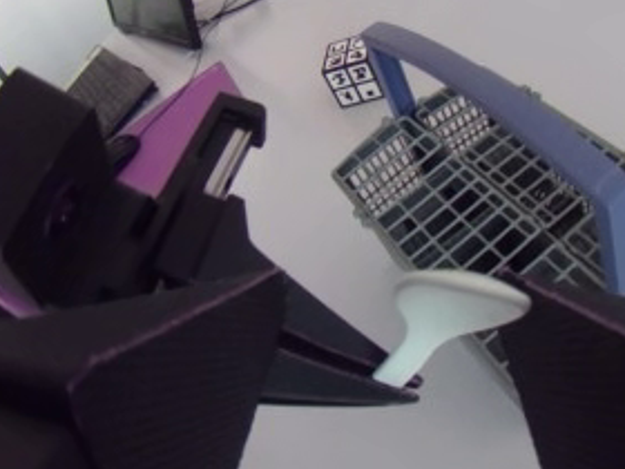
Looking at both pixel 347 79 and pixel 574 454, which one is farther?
pixel 347 79

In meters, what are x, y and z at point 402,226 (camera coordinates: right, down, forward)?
(0.058, -0.005, 0.323)

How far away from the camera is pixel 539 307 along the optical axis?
9.0 cm

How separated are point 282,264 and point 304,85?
11.60 inches

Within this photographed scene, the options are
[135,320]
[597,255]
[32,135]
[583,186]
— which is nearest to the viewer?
[135,320]

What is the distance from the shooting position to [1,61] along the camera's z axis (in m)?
2.236

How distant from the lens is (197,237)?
0.508 ft

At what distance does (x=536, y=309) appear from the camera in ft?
0.300

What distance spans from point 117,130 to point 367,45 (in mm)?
705

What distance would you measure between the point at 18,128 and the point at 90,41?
2.734m

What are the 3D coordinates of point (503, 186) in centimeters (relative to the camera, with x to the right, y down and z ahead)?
(11.7, -2.8, 29.6)

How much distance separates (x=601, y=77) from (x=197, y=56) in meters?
0.736

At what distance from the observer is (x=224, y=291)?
0.089 metres

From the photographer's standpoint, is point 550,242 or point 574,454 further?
point 550,242

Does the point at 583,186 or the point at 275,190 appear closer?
the point at 583,186

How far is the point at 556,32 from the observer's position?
519mm

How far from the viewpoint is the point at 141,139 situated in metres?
0.820

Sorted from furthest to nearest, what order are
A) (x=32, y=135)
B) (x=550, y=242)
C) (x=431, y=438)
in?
(x=431, y=438) → (x=550, y=242) → (x=32, y=135)

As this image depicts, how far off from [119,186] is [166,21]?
943mm

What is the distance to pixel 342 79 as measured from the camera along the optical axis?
58.1 centimetres

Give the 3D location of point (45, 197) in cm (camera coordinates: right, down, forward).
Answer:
(-6.3, -0.6, 10.7)

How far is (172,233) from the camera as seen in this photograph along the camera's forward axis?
15.6cm

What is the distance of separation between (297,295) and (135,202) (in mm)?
57
